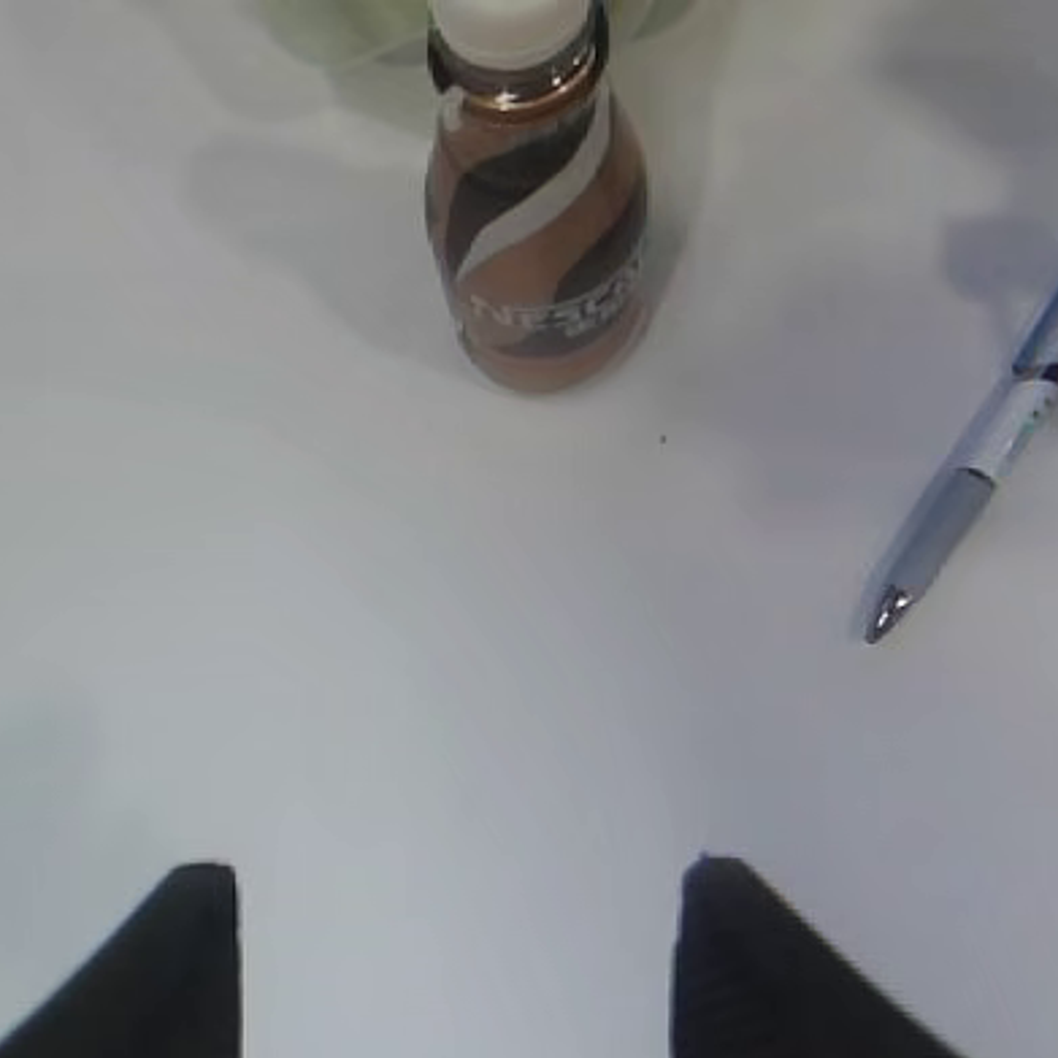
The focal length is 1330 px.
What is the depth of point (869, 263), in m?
0.40
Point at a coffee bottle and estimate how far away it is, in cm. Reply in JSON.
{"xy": [539, 196], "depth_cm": 30.2}
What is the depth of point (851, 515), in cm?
38.3
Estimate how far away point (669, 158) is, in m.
0.41
